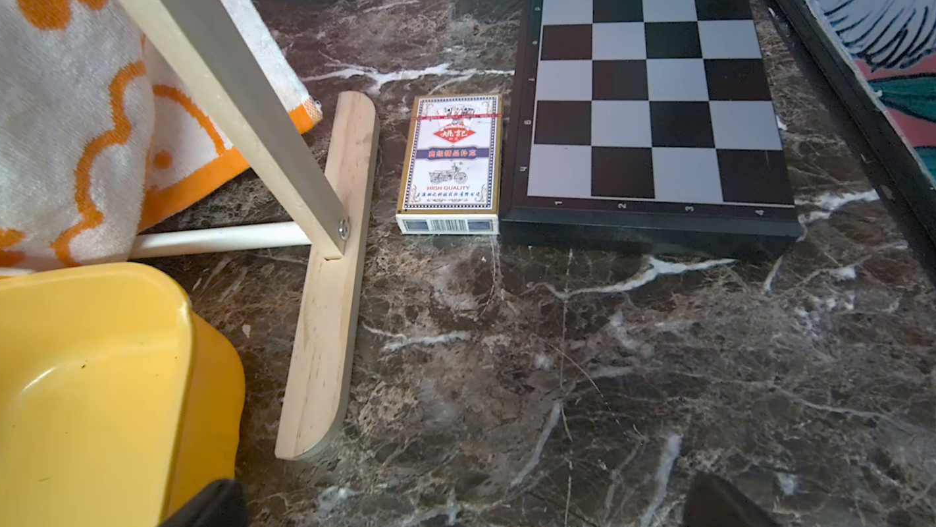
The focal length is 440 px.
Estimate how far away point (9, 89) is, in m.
0.172
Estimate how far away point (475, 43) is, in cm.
33.5
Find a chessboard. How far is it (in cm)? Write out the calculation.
Position in the image: (653, 46)
Endpoints: (517, 78), (765, 78)
Size in pixels = 765 - 517 = 248 px
Physical size ~ 13.9 cm
Depth = focal length * physical size / size in pixels = 440 * 13.9 / 248 = 24.7 cm
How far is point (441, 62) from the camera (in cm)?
33.1
